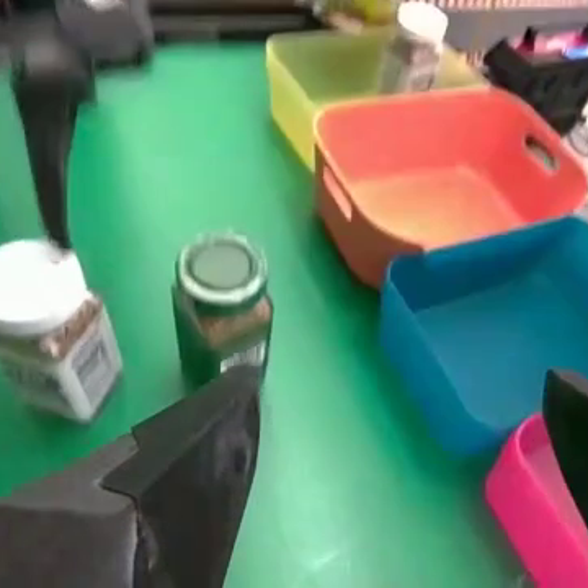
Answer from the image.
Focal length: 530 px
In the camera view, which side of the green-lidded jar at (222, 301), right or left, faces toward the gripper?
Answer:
Right
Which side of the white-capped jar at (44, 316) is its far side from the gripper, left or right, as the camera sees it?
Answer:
Left
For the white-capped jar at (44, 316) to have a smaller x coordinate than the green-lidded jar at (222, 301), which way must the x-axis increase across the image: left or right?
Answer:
Right
